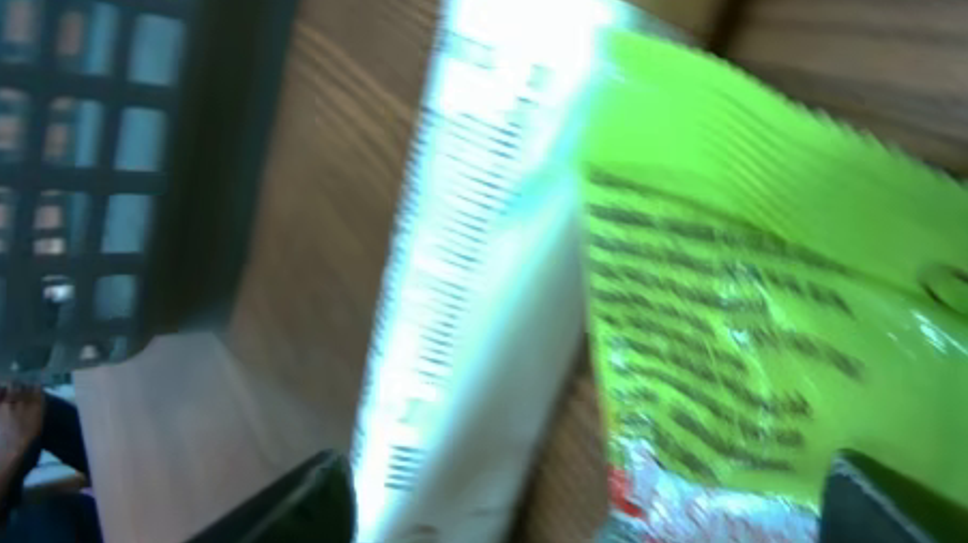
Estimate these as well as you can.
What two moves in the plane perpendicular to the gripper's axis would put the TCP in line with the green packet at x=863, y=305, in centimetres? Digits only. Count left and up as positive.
[-4.2, +1.8]

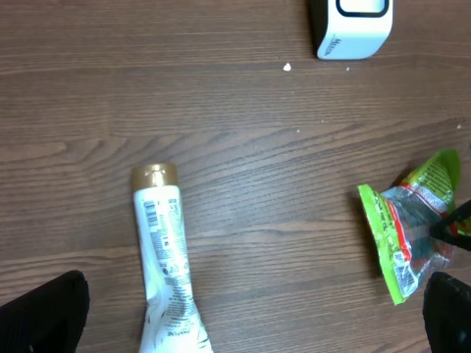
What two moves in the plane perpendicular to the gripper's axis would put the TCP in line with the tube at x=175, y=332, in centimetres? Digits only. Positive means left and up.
[+7.3, -19.6]

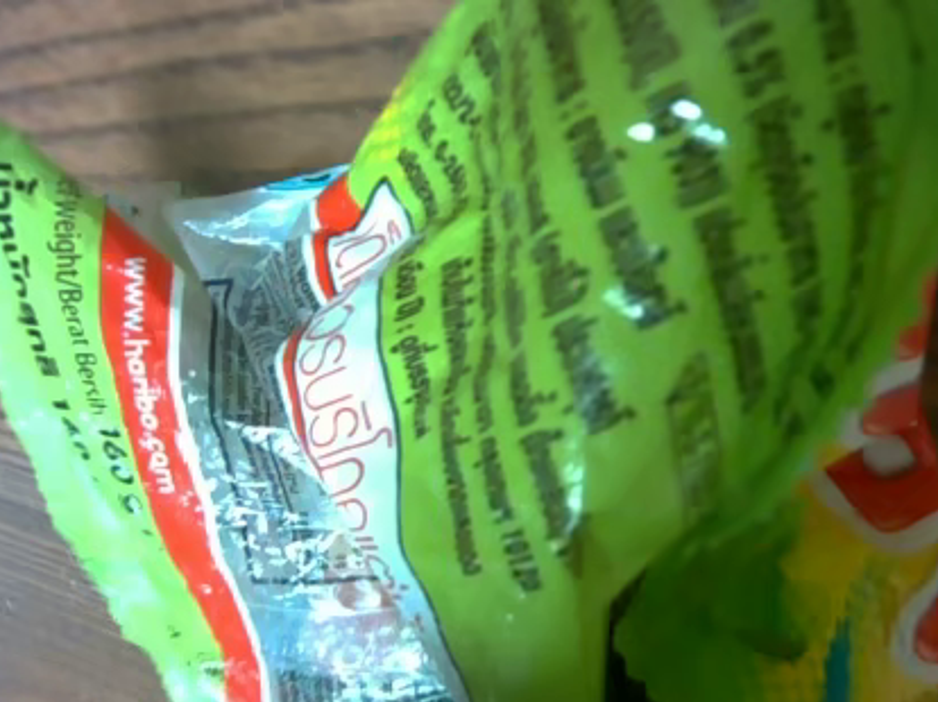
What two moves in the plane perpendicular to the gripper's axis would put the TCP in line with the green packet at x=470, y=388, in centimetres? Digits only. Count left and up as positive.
[+0.9, +4.4]

